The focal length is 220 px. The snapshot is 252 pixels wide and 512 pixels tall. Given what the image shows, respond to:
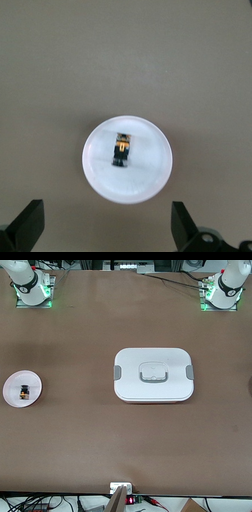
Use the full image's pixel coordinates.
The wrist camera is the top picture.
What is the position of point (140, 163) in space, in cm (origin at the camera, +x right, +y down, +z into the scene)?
(3.0, 7.9, 46.0)

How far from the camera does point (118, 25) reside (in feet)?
1.41

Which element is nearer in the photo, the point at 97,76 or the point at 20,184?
the point at 97,76

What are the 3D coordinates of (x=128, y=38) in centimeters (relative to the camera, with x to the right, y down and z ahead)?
(0.5, -17.4, 43.2)

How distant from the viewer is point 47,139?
0.47 meters

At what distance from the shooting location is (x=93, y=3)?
0.43 meters

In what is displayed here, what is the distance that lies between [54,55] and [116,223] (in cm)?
38.7

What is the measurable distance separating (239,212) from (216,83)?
28.3 centimetres

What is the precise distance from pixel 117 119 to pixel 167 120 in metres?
0.10

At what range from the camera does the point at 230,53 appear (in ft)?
1.40

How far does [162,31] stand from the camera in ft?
1.40

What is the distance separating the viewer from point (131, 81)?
0.44m

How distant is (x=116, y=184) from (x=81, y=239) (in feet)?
0.53

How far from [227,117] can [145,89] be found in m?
0.18

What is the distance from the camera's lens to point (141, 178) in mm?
464

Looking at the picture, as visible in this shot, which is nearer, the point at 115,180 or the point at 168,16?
the point at 168,16

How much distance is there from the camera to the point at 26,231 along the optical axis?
12.2 cm

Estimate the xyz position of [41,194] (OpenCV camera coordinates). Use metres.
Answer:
(-0.189, 0.154, 0.484)

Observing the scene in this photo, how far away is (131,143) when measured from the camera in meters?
0.46

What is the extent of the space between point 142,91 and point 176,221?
337 millimetres

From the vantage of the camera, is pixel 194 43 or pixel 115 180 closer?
pixel 194 43
